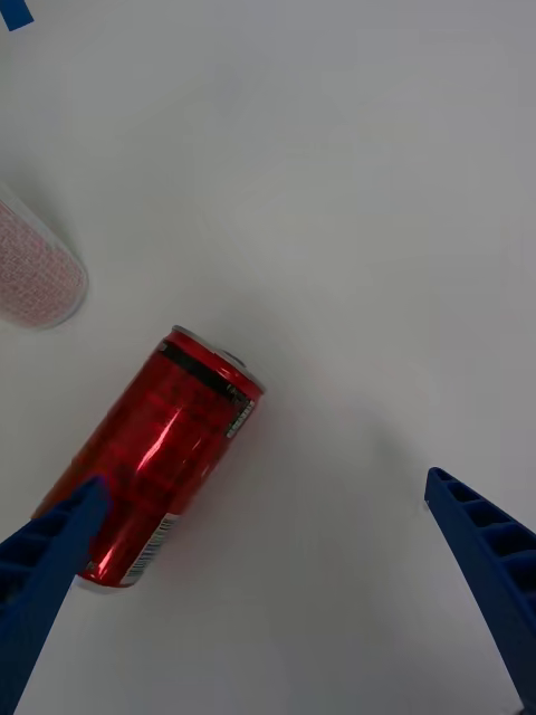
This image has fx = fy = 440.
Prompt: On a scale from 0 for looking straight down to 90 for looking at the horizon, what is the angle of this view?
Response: 15 degrees

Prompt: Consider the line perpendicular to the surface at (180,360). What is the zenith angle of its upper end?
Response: 11 degrees

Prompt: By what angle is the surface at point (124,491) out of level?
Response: 13 degrees

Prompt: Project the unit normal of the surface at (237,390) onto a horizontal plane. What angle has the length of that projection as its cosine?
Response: 44 degrees

